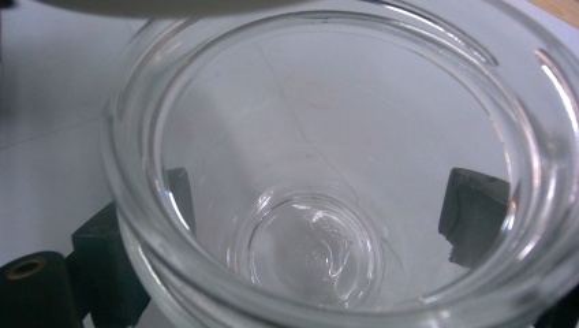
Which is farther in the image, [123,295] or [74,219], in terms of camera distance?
[74,219]

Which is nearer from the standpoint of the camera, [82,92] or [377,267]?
[377,267]

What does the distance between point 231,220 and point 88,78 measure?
0.177 meters

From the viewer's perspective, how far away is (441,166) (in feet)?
0.718

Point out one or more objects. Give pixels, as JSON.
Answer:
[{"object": "clear glass jar", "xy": [328, 170]}]

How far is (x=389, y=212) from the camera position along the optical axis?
0.196 meters

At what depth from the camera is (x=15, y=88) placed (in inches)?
9.28

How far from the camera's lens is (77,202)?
7.19 inches

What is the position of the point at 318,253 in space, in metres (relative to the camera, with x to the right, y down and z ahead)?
(0.018, 0.053, 0.174)

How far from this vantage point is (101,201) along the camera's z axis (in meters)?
0.183

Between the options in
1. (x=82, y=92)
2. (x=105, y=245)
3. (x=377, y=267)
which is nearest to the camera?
(x=105, y=245)

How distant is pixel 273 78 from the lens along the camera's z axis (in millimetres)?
238

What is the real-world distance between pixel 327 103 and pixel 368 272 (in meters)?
0.130

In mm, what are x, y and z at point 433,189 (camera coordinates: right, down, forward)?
(102, 18, 208)

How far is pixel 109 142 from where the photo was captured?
207 millimetres

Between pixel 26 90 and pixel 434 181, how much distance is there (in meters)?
0.321

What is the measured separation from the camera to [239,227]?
0.187 metres

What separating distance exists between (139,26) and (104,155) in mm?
150
